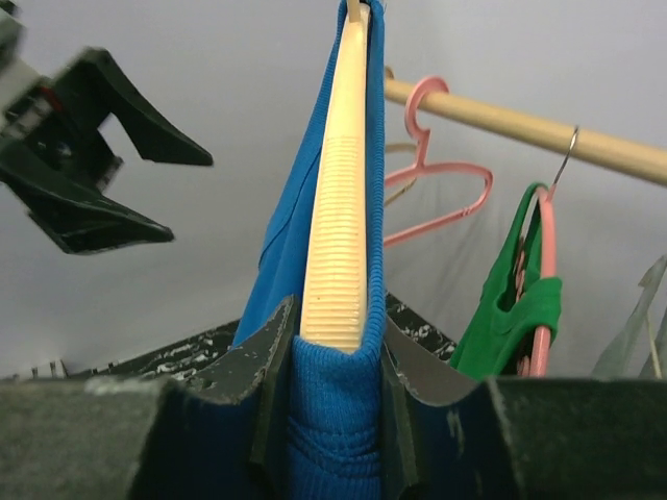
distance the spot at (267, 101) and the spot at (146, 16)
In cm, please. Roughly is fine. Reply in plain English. Straight-line distance, the spot at (267, 101) to the spot at (146, 16): 26 cm.
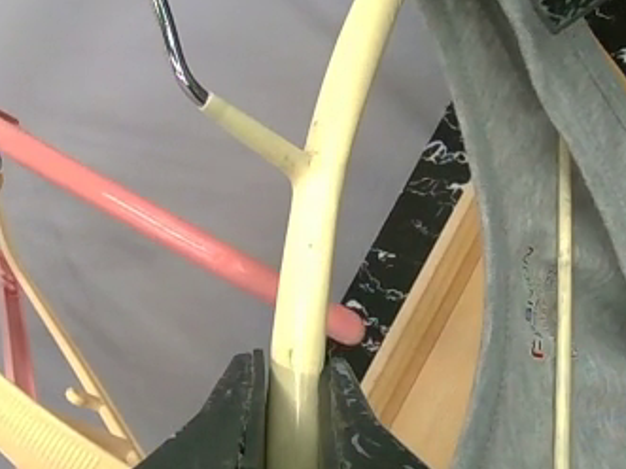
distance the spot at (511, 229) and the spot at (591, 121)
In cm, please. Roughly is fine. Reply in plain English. Straight-line distance, the spot at (511, 229) to the spot at (591, 121): 4 cm.
